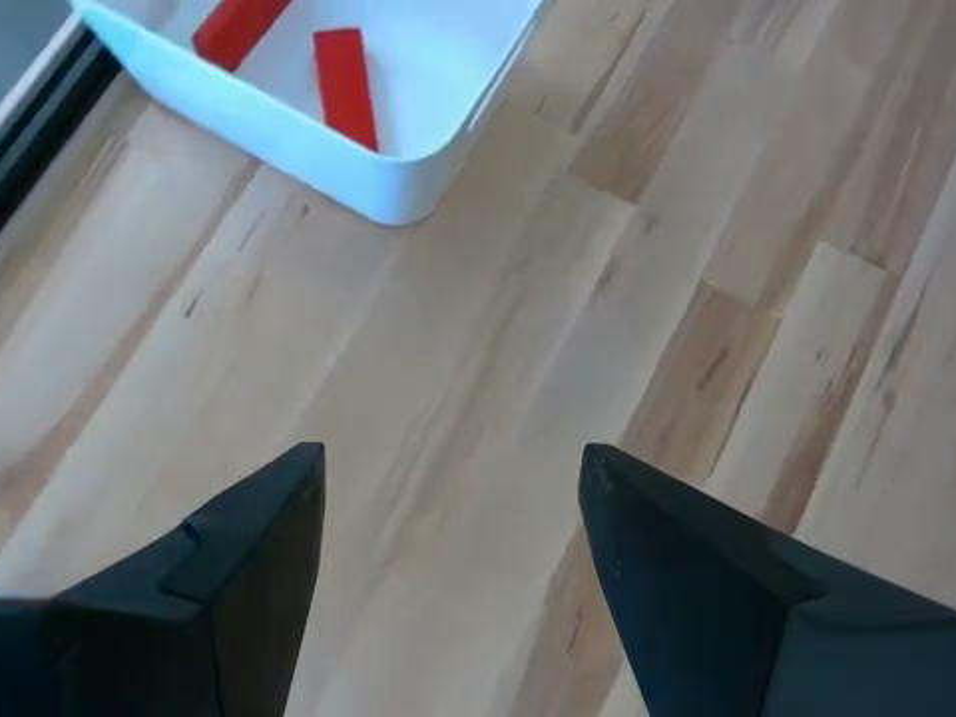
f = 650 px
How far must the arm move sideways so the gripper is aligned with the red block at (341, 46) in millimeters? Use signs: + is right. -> -43
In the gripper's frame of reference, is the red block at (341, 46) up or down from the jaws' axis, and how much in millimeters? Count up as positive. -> 96
